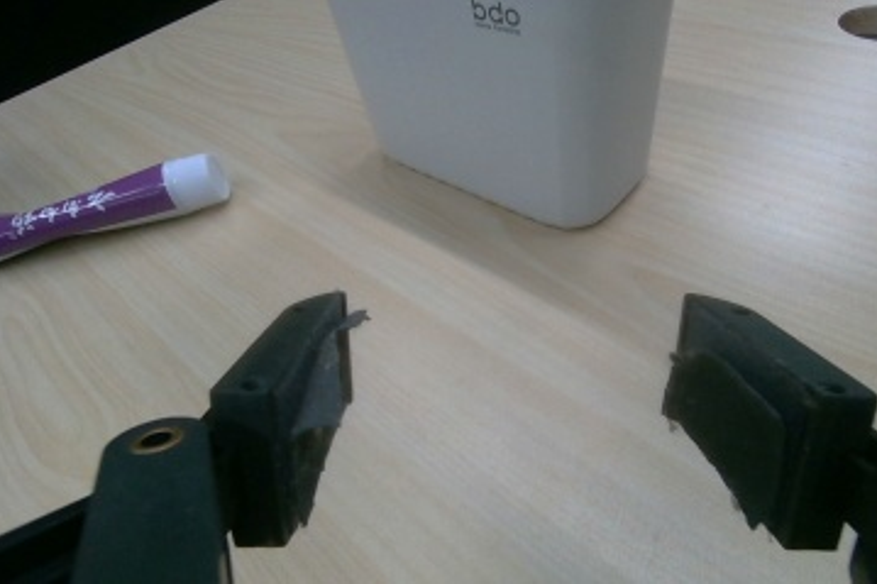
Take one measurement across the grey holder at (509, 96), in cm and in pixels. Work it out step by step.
Physical size ≈ 14.0 cm
Opposite edges: (367, 113), (655, 113)
Size in pixels = 655 − 367 = 288 px
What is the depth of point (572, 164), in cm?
20.9
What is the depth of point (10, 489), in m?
0.196
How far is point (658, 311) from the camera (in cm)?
20.5
